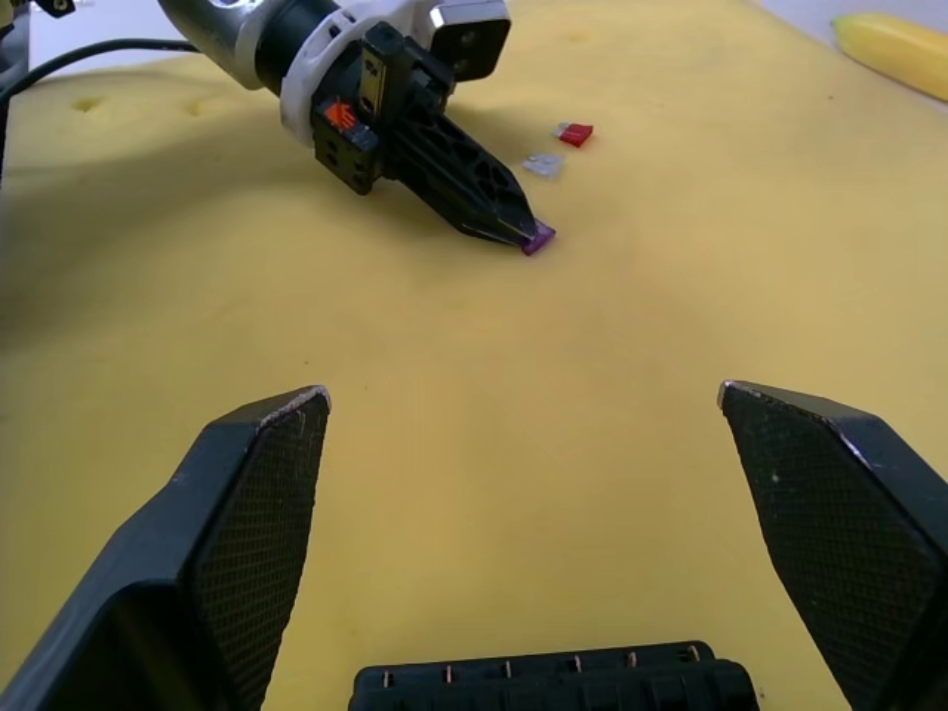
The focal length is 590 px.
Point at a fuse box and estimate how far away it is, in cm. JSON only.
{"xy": [553, 683], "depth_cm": 13.0}
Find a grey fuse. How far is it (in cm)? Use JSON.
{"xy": [542, 166], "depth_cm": 29.7}
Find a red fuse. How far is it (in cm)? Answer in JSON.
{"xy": [575, 134], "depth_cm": 31.6}
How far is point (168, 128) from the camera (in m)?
0.297
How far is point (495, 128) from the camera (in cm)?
31.7
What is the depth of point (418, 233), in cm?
25.5
